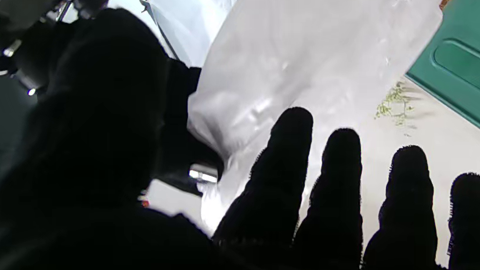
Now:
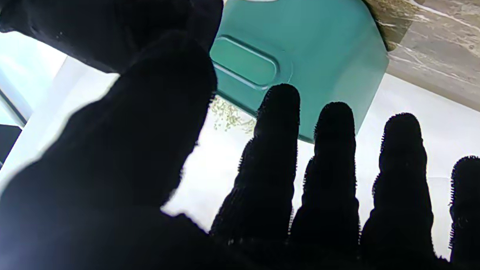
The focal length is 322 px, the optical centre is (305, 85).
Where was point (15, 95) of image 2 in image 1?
[182, 53]
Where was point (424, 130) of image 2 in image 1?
out of view
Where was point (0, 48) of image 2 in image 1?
[174, 14]
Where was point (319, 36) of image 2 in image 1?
out of view
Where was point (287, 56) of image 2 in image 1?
out of view
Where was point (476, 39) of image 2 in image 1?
out of view
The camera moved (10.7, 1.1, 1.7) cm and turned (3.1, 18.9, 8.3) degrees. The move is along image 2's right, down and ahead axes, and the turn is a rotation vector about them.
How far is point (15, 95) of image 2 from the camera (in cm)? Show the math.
Match in image 1: (182, 53)
Lens distortion: too large to triangulate
Depth by eye ≈ 165.7 cm
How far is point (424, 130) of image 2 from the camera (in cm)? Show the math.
Match in image 1: out of view, so can't triangulate
Depth by eye ≈ 58.6 cm
